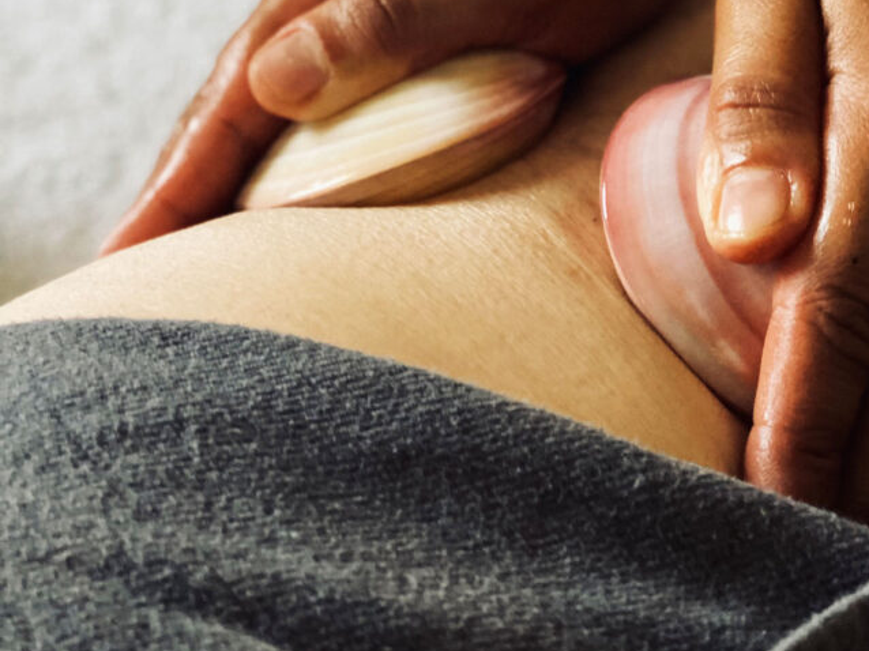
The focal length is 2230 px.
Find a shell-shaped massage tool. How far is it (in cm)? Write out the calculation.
Position in the image: (678, 244)
Endpoints: (634, 102), (737, 409)
Apparent size = sqrt((737 - 634)^2 + (409 - 102)^2) = 324 px
Actual size: about 6.2 cm
Depth = focal length * actual size / apparent size = 2230 * 6.2 / 324 = 42.7 cm
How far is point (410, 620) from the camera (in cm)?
33.5
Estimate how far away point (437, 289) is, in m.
0.419
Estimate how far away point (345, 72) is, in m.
0.485
